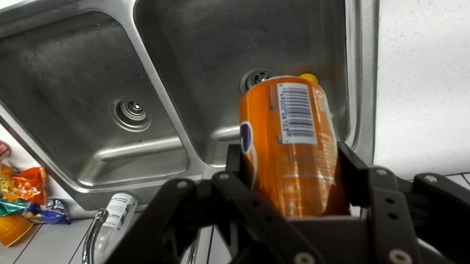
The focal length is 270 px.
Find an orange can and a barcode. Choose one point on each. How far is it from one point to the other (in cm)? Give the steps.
Orange can: pixel (289, 149), depth ≈ 13.4 cm
Barcode: pixel (297, 127), depth ≈ 14.0 cm
Offset in the image plane ≈ 1.3 cm
Depth offset = 14.0 - 13.4 = 0.6 cm
Straight-line distance = √(offset in the image plane² + depth offset²) = √(1.3² + 0.6²) = 1.4 cm
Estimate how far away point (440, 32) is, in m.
0.45
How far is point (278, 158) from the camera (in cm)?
13.4
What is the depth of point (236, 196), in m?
0.10
